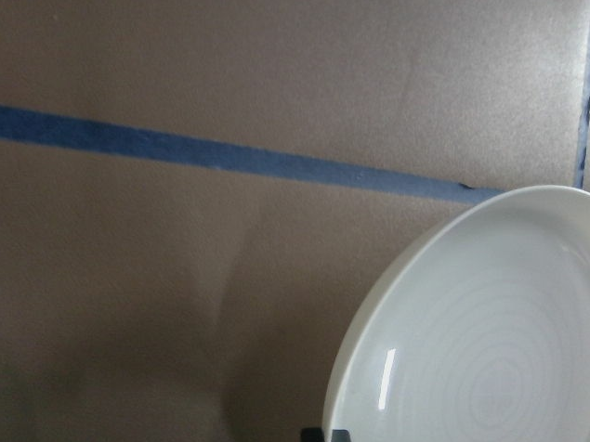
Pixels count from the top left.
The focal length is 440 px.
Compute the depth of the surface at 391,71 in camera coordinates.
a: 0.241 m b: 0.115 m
a

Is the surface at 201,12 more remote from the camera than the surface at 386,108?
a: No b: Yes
a

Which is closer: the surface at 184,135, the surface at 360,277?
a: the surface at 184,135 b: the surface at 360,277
a

